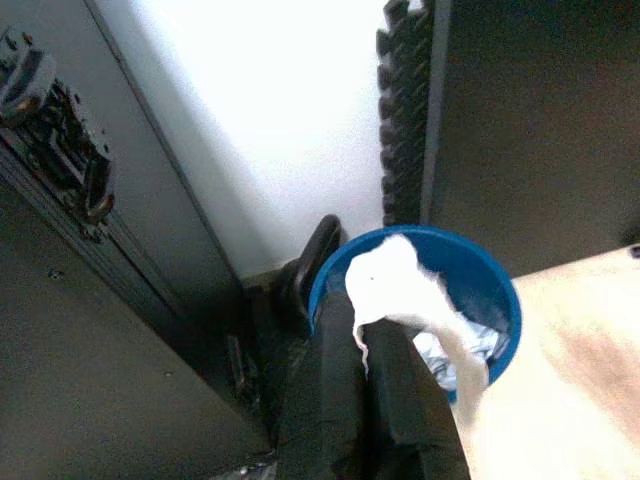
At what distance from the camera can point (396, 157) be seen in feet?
2.25

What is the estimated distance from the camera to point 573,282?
873 millimetres

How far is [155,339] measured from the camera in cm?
34.3

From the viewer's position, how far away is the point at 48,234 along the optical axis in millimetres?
245

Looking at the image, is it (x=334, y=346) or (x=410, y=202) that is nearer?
(x=334, y=346)

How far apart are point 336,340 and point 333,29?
0.57 m

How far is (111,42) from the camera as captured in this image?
0.49 meters

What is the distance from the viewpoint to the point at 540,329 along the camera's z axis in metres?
0.82

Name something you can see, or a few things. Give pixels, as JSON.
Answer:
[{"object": "white tissue", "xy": [401, 291]}]

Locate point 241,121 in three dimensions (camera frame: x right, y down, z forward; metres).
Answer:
(-0.128, -0.185, 0.644)

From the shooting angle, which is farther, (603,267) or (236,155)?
(603,267)

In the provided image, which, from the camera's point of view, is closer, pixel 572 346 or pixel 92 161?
pixel 92 161

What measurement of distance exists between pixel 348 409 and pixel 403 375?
12 millimetres

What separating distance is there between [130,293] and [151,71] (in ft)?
1.21

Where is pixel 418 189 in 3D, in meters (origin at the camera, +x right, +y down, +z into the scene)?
(0.170, -0.088, 0.729)

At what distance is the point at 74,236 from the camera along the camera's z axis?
0.871 ft

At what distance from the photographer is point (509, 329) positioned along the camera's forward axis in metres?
0.55

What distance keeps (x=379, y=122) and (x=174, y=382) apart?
1.663 ft
